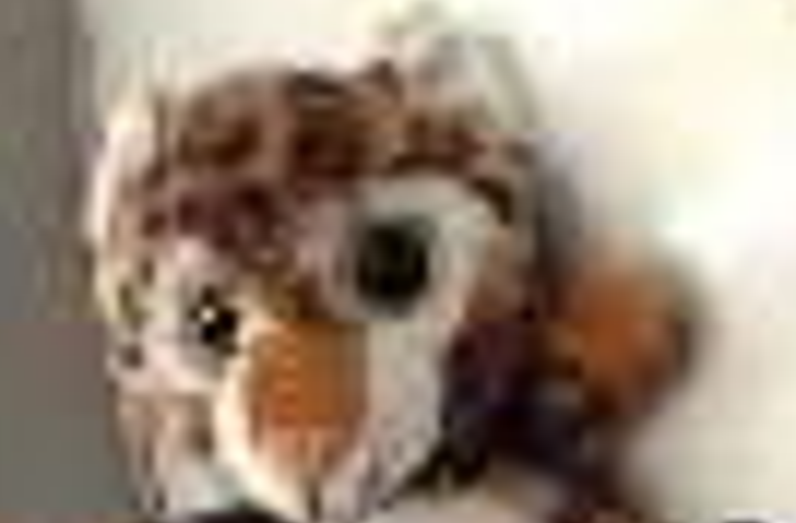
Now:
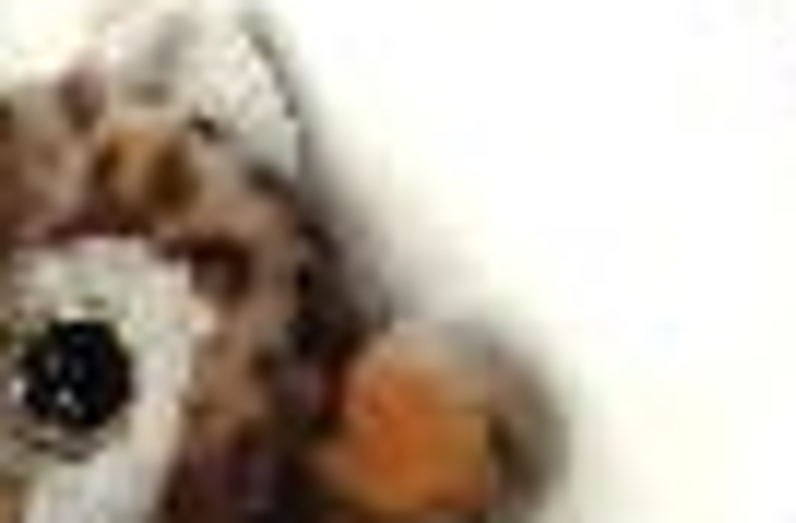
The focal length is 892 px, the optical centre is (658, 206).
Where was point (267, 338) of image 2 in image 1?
[523, 254]
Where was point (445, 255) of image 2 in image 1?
[630, 213]
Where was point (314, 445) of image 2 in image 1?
[550, 325]
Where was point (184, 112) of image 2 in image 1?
[459, 100]
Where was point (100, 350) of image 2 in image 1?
[407, 248]
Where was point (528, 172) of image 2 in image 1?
[700, 158]
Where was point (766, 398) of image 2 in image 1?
out of view
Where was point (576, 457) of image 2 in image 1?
[716, 358]
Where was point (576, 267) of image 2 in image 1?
[728, 220]
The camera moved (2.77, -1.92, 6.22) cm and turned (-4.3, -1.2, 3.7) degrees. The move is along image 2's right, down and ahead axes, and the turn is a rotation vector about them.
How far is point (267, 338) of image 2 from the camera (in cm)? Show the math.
Match in image 1: (523, 254)
Lens distortion: too large to triangulate
Depth ≈ 10.7 cm
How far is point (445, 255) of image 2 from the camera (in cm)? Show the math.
Match in image 1: (630, 213)
Lens distortion: small
Corrected for the turn = (630, 213) rotated by (4.3, 1.2, -3.7) degrees = (647, 147)
Shift in x = 647 - 445 = 202 px
Pixels from centre = 647 - 658 = -11 px
Depth = (focal length * move right - pixels from centre * move ahead) / shift = (892 * 2.77 - (-11) * 6.22) / 202 = (2470.84 - (-68.42)) / 202 = 2539.26 / 202 = 12.6 cm
